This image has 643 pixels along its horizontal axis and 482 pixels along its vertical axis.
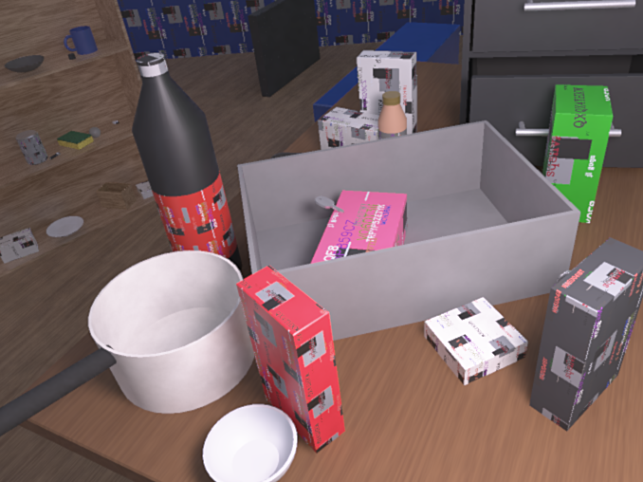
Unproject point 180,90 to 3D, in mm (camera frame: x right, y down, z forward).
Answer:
(-163, -174, 653)

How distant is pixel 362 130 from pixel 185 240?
0.386 m

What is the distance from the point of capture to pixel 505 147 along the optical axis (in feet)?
2.564

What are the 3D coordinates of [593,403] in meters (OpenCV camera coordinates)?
(0.280, 0.168, 0.572)

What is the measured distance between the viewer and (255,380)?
2.123 feet

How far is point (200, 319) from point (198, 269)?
6.8 centimetres

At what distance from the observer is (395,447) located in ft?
1.835

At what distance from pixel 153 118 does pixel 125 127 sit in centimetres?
179.6

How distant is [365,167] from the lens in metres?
0.845

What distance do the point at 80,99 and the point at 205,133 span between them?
182.5cm

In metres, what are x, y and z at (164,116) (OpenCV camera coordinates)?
(-0.177, -0.141, 0.638)

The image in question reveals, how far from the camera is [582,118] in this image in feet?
2.364

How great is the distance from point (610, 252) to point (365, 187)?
420 mm

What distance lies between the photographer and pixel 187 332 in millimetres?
715

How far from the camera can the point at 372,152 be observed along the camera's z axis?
83.2 cm

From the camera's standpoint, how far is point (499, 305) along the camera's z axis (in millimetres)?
698

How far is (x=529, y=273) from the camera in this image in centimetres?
67.9

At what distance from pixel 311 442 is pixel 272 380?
71 mm
